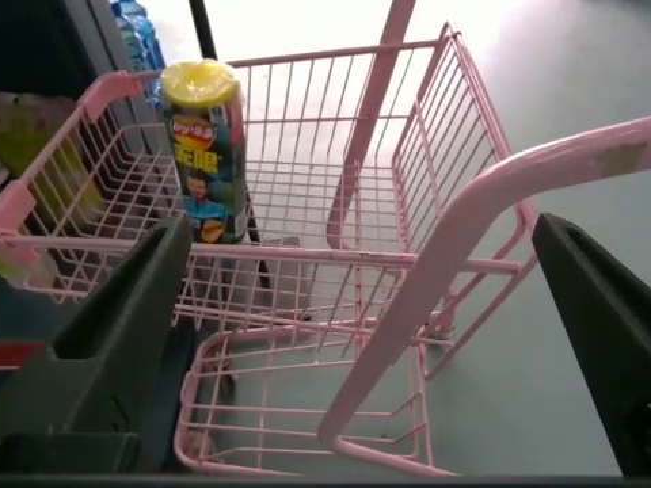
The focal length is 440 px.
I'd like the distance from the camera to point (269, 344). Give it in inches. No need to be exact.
42 in
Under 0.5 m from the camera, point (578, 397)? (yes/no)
no
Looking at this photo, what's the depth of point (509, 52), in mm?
2183 mm
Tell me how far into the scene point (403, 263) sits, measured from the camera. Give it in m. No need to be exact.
0.30 m
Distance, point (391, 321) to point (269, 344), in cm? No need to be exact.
79 cm
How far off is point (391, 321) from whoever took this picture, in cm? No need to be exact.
32 cm
